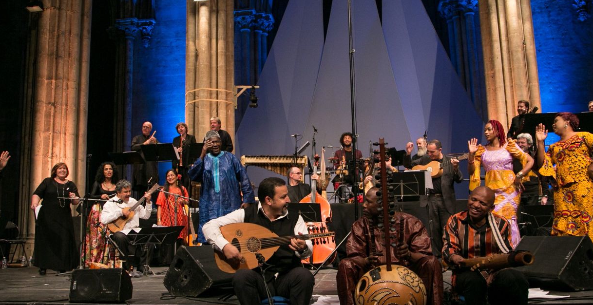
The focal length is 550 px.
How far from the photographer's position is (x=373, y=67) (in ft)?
39.7

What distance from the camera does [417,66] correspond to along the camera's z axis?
12138mm

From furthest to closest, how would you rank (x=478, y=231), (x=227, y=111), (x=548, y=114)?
(x=227, y=111)
(x=548, y=114)
(x=478, y=231)

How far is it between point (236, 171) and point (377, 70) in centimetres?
608

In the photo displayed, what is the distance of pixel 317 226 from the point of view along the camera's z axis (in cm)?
766

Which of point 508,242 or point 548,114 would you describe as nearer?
point 508,242

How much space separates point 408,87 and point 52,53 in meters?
8.03

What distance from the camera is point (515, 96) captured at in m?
11.7

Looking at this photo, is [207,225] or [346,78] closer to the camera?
[207,225]

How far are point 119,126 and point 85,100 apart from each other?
5980mm

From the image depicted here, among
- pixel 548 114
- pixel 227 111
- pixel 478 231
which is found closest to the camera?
pixel 478 231

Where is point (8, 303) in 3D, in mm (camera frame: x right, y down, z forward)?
(-2638, 1381, 4979)

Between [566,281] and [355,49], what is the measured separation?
27.8 feet

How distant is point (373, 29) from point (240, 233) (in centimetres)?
871

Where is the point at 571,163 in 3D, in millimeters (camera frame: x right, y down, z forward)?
(3002, 126, 6109)

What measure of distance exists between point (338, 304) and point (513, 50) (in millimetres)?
9029

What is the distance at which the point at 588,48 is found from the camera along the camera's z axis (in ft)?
53.9

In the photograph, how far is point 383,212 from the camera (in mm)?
4052

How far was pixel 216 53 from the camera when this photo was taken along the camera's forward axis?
12065 mm

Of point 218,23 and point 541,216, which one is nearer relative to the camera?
point 541,216

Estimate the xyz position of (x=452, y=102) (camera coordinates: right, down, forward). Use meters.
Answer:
(3.35, -1.07, 11.99)

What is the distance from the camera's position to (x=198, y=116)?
38.1 ft

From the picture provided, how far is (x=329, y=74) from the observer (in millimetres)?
12216
